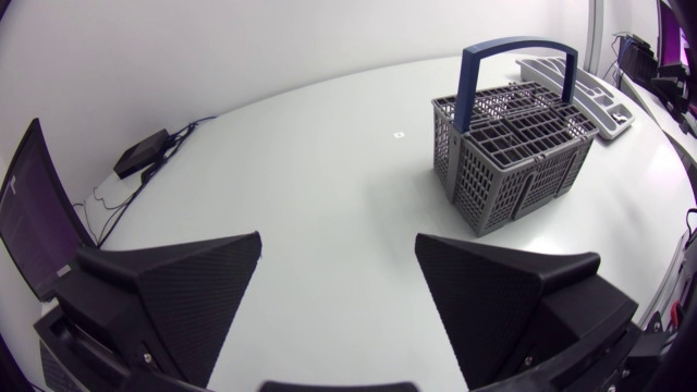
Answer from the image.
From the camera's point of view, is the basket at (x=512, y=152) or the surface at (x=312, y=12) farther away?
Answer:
The surface at (x=312, y=12)
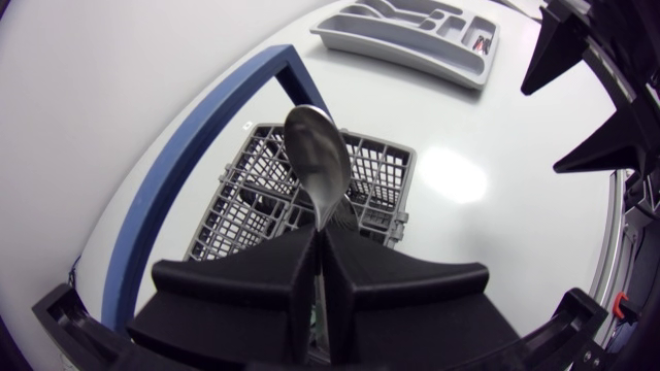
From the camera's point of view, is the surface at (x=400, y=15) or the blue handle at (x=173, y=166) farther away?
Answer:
The surface at (x=400, y=15)
